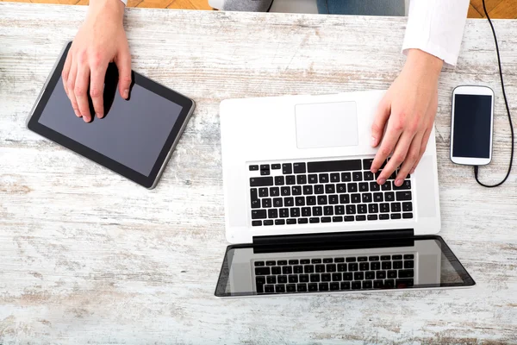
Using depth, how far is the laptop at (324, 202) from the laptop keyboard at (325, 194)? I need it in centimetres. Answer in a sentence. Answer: The distance of the laptop at (324, 202) from the laptop keyboard at (325, 194) is about 1.3 cm.
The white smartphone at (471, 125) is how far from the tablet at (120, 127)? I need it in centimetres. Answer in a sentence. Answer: The vector from the tablet at (120, 127) to the white smartphone at (471, 125) has a length of 59.7 cm.
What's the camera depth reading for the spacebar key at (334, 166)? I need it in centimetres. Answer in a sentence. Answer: Relative to the camera, the spacebar key at (334, 166) sits at a depth of 111.2 cm.
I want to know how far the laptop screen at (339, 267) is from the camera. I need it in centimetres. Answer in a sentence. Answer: Seen from the camera, the laptop screen at (339, 267) lies at a depth of 105.4 cm.
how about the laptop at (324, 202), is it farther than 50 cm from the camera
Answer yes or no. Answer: yes
